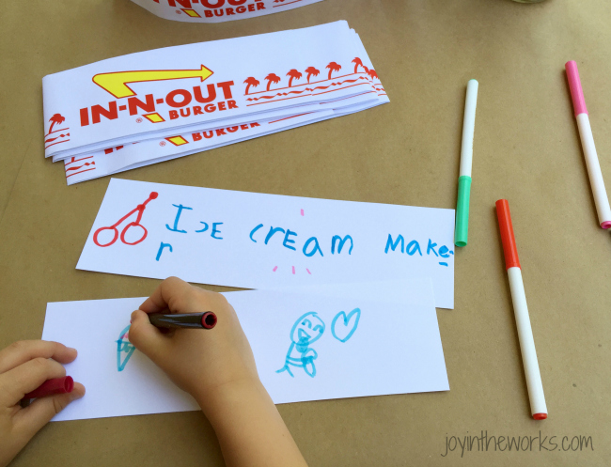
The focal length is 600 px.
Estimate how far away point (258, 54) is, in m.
0.470
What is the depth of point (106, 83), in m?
0.457
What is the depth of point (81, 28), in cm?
48.8
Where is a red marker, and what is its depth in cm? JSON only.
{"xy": [521, 312], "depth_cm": 39.4}
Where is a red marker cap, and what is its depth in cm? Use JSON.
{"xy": [507, 234], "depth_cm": 41.1}
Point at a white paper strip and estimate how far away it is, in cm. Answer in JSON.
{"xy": [268, 329], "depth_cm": 39.0}
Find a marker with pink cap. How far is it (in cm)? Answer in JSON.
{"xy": [587, 147], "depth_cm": 44.1}
